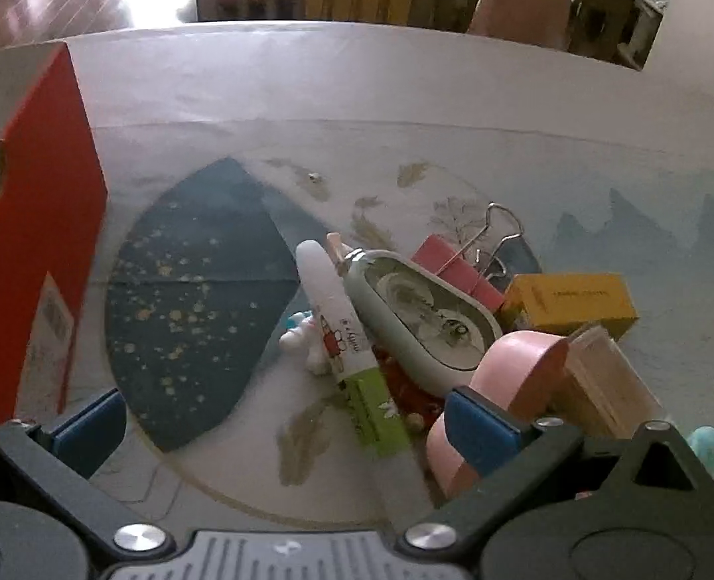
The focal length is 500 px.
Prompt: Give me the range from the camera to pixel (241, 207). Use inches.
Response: Relative to the camera, pixel (241, 207) sits at a depth of 11.2 in.

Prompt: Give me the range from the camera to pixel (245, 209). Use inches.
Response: Relative to the camera, pixel (245, 209) sits at a depth of 11.2 in.

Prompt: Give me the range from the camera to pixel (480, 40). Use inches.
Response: Relative to the camera, pixel (480, 40) sits at a depth of 18.9 in.

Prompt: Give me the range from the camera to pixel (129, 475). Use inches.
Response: Relative to the camera, pixel (129, 475) sits at a depth of 7.2 in.

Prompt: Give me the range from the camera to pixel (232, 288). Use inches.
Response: Relative to the camera, pixel (232, 288) sits at a depth of 9.8 in.

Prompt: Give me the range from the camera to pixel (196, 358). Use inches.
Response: Relative to the camera, pixel (196, 358) sits at a depth of 8.8 in.

